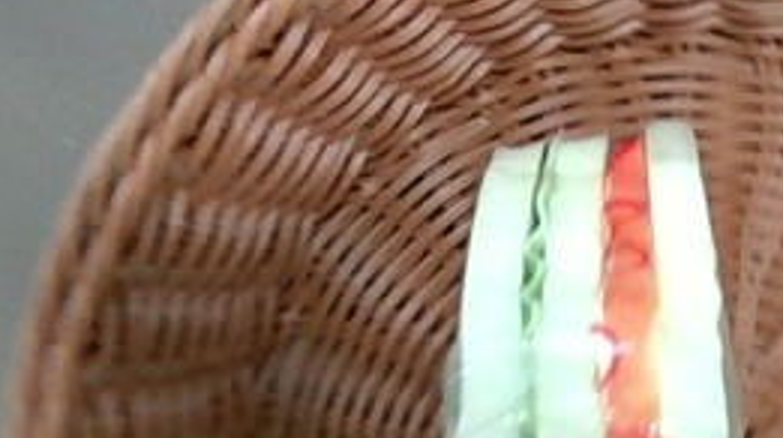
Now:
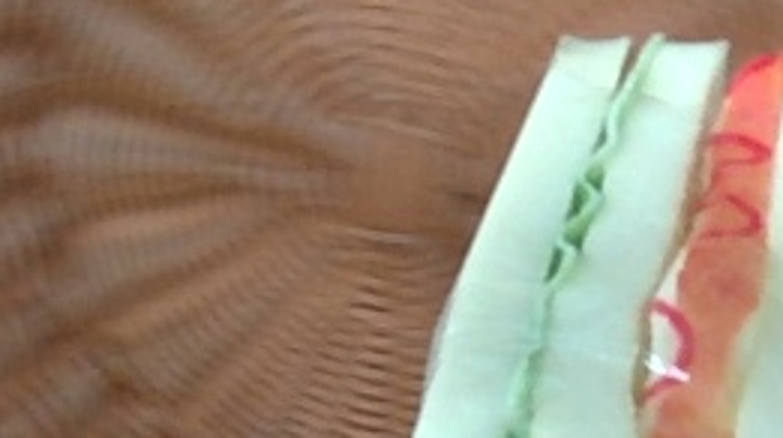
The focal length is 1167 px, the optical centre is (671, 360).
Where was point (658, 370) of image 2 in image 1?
moved
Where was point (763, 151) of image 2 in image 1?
moved
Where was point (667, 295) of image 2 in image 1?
moved
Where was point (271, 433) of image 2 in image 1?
out of view
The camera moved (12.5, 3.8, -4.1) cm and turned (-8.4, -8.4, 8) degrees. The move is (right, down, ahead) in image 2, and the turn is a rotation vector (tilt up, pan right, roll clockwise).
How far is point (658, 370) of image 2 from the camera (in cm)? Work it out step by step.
In image 1: it moved, so can't triangulate
Estimated depth ≈ 13.5 cm
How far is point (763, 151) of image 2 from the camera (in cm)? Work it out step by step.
In image 1: it moved, so can't triangulate
Estimated depth ≈ 15.4 cm
